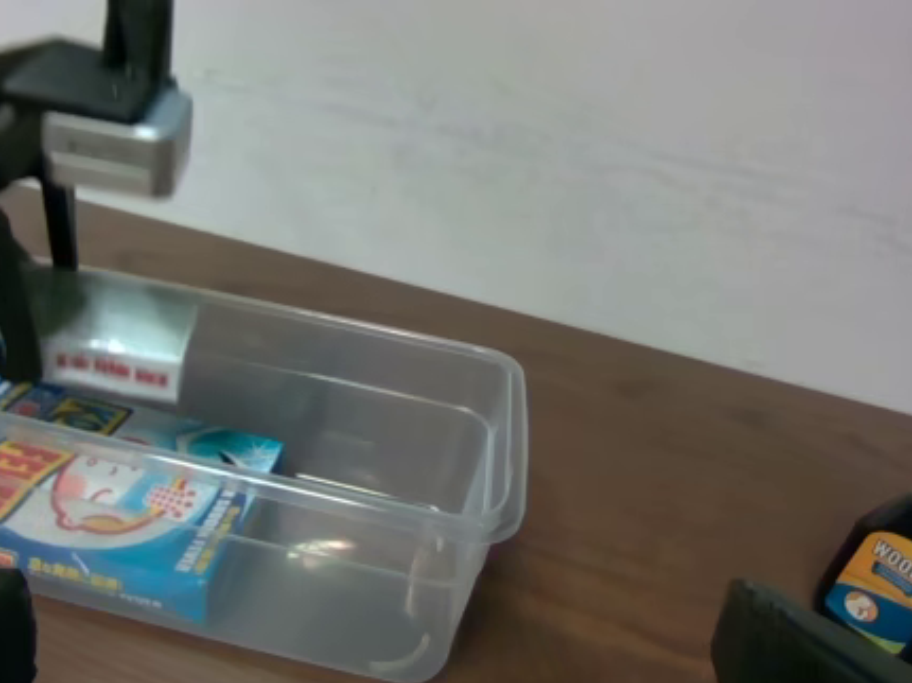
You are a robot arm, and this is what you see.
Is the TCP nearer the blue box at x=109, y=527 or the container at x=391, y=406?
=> The blue box
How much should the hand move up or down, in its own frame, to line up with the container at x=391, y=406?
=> 8.7 cm down
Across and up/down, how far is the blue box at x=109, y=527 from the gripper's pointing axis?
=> 10.5 cm left, 9.4 cm down
